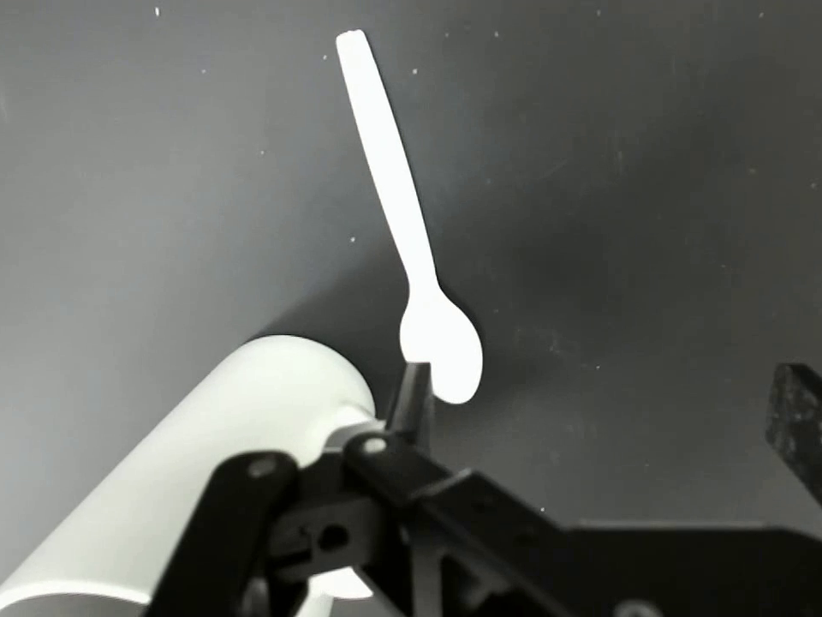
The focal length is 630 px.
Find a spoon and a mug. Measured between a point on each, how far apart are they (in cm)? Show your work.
Spoon: pixel (394, 192), depth ≈ 22.8 cm
Mug: pixel (227, 422), depth ≈ 19.7 cm
Offset across the image ≈ 9.1 cm
Depth offset = 22.8 - 19.7 = 3.1 cm
Straight-line distance = √(offset across the image² + depth offset²) = √(9.1² + 3.1²) = 9.6 cm
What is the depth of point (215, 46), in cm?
21.0
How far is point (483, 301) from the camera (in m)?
0.245
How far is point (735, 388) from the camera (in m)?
0.256
